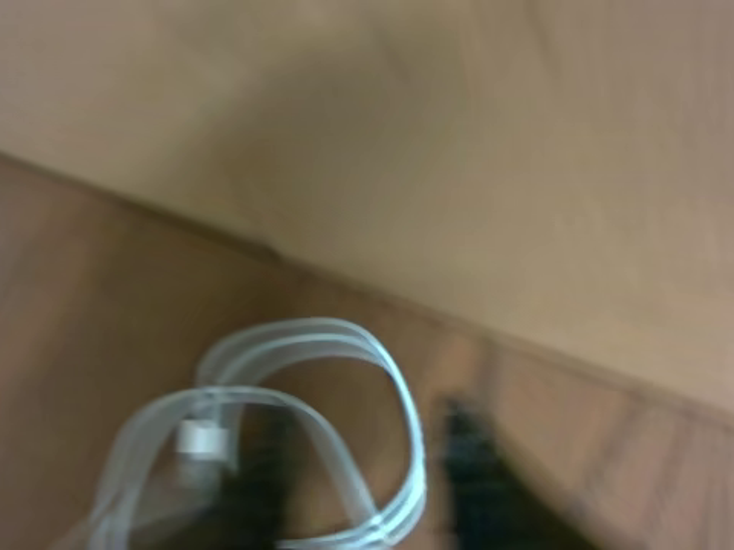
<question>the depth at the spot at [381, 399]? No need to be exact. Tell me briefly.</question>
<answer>It's roughly 21 cm from the lens.</answer>
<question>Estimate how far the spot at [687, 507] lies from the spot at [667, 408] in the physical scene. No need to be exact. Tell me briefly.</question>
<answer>Around 4 cm.</answer>
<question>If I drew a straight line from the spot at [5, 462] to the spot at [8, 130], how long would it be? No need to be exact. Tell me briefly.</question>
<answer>Somewhere around 17 cm.</answer>
